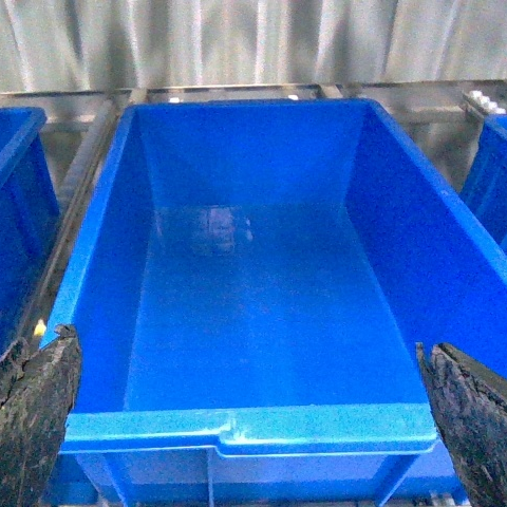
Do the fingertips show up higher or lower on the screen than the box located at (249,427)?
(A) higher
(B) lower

(A)

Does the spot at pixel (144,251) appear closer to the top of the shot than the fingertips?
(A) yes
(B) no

(A)

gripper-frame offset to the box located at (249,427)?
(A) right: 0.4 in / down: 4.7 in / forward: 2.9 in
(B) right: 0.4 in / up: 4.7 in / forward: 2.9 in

(A)

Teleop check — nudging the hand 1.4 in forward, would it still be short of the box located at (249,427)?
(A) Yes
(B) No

(A)

